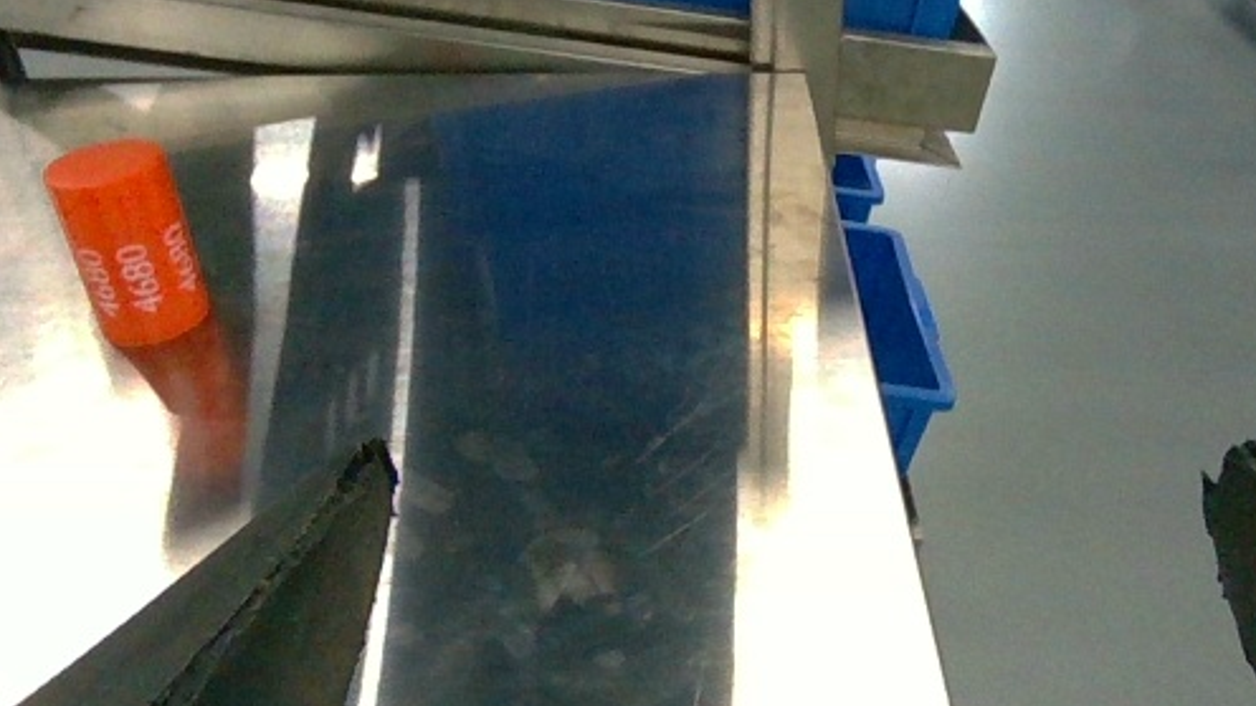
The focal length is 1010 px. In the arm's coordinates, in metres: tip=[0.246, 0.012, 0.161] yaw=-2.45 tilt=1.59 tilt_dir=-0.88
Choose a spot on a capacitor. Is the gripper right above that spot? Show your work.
Capacitor: at (125, 244)
Going straight down, the gripper lands: below the picture
Gap right in the picture ≈ -0.259 m
Gap up in the picture ≈ 0.292 m
Picture right, in the arm's axes = (cos(yaw), sin(yaw)) = (cos(-2.45), sin(-2.45)) = (-0.770, -0.638)
Picture up, in the arm's axes = (-sin(yaw), cos(yaw)) = (0.638, -0.770)
Move = gap right × picture right + gap up × picture up = -0.259 × (-0.770, -0.638) + 0.292 × (0.638, -0.770) = (0.386, -0.060) m
Target = tip + move = (0.246, 0.012) + (0.386, -0.060) = (0.632, -0.048) m
Length of the move = √(0.386² + (-0.060)²) = 0.391 m
Lined up (within 0.02 m)? 0.391 ≥ 0.02, so no
